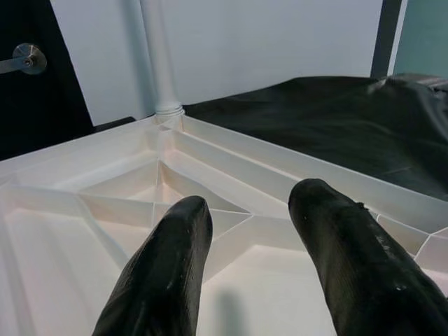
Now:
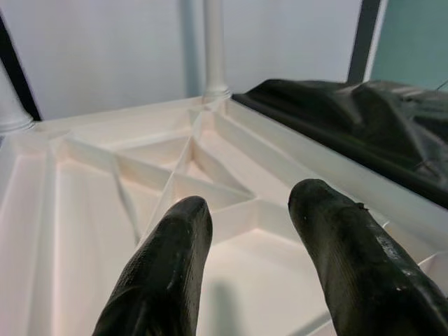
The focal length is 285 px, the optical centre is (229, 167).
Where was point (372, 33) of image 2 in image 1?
[394, 28]
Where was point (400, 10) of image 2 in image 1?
[423, 3]
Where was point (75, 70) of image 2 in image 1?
[121, 81]
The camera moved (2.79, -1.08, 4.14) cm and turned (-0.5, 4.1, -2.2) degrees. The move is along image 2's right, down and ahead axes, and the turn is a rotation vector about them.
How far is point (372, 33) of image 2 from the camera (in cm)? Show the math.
In image 1: (394, 28)
Lens distortion: small
With the camera's turn undone = (394, 28) rotated by (0.5, -4.1, 2.2) degrees = (373, 36)
Parallax in y = 36 - 33 = 3 px, too small to triangulate
Estimated depth ≈ 81.3 cm
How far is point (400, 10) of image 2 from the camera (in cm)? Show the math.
In image 1: (423, 3)
Lens distortion: small
With the camera's turn undone = (423, 3) rotated by (0.5, -4.1, 2.2) degrees = (401, 14)
Parallax in y = 14 - 10 = 4 px, too small to triangulate
Estimated depth ≈ 79.0 cm
